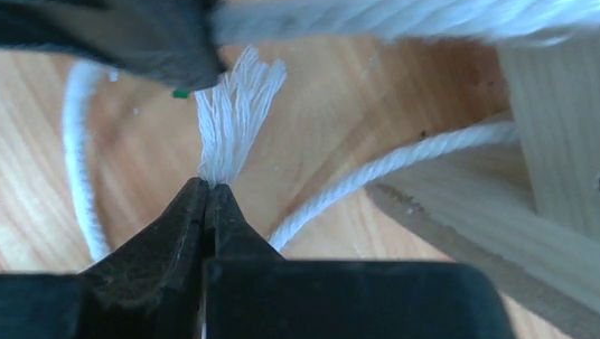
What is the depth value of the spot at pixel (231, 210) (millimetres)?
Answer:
114
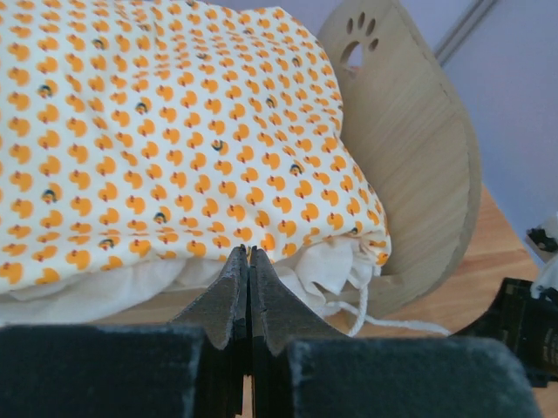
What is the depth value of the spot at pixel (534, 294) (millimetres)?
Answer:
367
